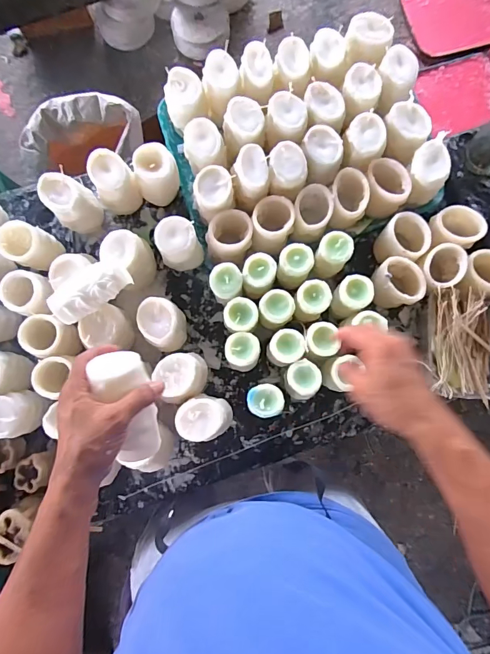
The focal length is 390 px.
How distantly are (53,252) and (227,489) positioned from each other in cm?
87.6

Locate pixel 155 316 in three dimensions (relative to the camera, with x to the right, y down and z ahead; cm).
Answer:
(-13.1, -1.6, 57.6)

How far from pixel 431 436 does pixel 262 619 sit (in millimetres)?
234

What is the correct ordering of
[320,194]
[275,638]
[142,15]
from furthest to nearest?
[142,15] > [320,194] > [275,638]

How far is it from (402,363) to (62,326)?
0.460 meters

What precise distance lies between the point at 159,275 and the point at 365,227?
14.56 inches

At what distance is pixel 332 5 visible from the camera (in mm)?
1484

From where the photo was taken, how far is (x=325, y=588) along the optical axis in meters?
0.266

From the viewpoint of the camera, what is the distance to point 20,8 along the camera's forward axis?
4.047ft

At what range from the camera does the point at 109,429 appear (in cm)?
38.2

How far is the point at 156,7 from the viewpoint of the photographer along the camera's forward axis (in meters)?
1.395

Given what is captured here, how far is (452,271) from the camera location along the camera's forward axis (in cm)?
63.7

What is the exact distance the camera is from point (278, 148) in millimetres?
613

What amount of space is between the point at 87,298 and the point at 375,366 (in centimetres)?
38.1

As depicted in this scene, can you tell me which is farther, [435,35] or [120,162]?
[435,35]

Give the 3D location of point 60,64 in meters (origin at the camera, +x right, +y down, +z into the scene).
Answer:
(-0.710, -1.014, 1.525)

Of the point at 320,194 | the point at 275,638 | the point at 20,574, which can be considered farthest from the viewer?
the point at 320,194

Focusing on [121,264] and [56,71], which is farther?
[56,71]

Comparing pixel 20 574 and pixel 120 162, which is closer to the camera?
pixel 20 574

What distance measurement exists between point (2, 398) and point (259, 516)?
398 millimetres

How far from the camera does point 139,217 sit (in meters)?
0.693

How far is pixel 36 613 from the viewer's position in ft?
1.055

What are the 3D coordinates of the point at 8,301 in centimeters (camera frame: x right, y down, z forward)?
(-34.5, -3.7, 57.5)
